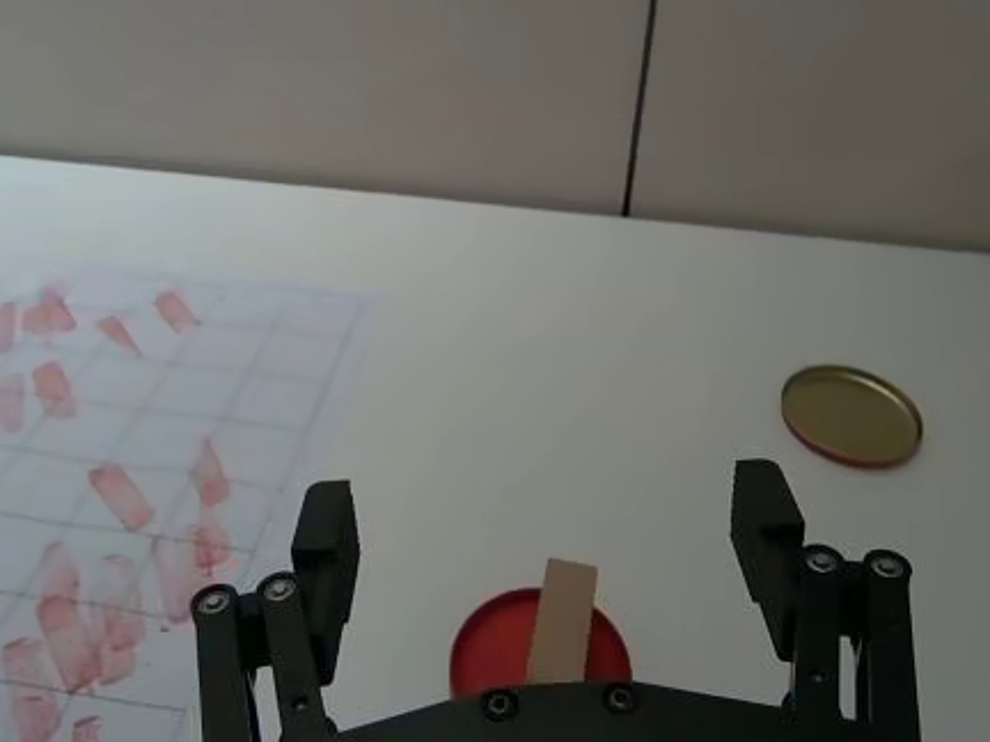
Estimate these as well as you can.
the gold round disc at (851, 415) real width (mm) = 66
